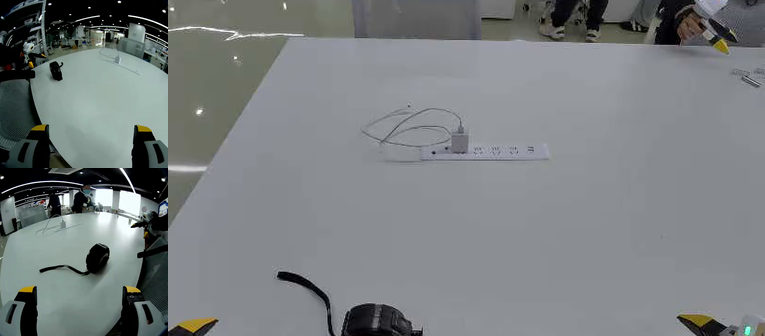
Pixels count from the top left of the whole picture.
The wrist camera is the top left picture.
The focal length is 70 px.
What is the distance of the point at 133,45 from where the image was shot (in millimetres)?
871

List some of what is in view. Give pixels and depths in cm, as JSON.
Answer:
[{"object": "tape measure", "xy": [56, 70], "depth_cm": 36.4}]

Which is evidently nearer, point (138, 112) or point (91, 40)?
point (138, 112)

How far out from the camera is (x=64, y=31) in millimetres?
4691

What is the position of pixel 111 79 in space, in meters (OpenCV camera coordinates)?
(0.132, -0.024, 0.346)

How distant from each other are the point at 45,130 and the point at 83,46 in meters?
4.738

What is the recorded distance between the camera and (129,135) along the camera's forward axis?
143 mm

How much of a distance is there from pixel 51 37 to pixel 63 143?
616.7 cm

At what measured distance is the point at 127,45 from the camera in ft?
3.085

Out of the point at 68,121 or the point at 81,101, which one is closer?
the point at 68,121

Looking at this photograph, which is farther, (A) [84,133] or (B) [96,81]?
(B) [96,81]

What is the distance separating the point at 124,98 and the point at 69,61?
1.571 ft

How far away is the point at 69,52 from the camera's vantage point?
3.189 m

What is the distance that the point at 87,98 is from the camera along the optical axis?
0.861ft

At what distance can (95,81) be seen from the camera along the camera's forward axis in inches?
13.28

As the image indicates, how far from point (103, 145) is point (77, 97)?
18.3 cm

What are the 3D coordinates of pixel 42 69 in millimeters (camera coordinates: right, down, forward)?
(-319, -113, 505)

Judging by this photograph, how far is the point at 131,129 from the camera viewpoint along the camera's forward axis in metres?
0.155
